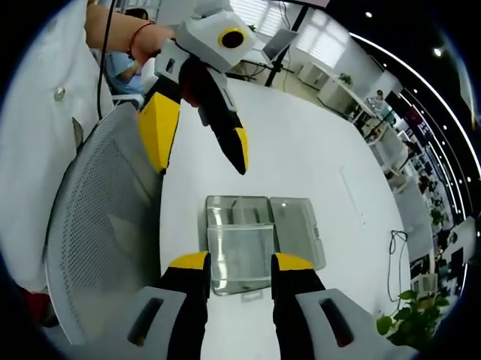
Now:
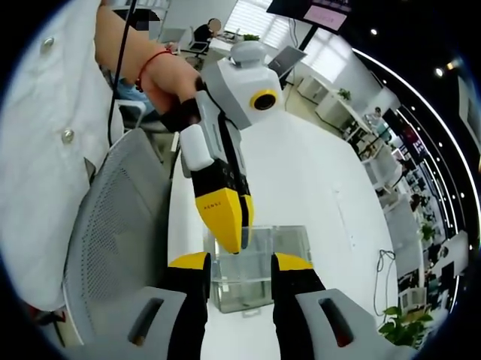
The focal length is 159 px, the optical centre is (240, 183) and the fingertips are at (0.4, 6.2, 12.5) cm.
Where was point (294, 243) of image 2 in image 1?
[298, 216]
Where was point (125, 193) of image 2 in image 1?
[116, 166]
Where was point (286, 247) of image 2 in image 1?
[289, 221]
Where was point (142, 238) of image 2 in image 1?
[135, 216]
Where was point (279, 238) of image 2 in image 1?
[280, 210]
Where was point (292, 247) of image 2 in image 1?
[296, 221]
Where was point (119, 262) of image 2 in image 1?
[107, 238]
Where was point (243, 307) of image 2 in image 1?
[242, 289]
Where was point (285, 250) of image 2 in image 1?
[288, 226]
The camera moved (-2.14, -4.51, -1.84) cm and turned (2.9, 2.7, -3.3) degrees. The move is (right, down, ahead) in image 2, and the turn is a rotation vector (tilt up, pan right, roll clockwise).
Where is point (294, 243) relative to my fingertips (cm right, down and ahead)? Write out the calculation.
In image 1: (298, 216)
Lens distortion: too large to triangulate
Depth ~ 34.0 cm
Right of the camera ~ 12.5 cm
Down from the camera ~ 14.2 cm
Offset = (right, down, depth) - fingertips = (12.5, 14.2, 34.0) - (0.4, 6.2, 12.5) = (12.1, 8.0, 21.5) cm
If I closed now, would that point be between the fingertips? no
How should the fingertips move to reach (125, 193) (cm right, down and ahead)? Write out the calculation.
In image 1: (116, 166)
Lens distortion: too large to triangulate
Depth ~ 19.8 cm
Right of the camera ~ -17.7 cm
Down from the camera ~ 1.6 cm
Offset = (right, down, depth) - fingertips = (-17.7, 1.6, 19.8) - (0.4, 6.2, 12.5) = (-18.1, -4.6, 7.3) cm
If I closed now, would that point be between the fingertips? no
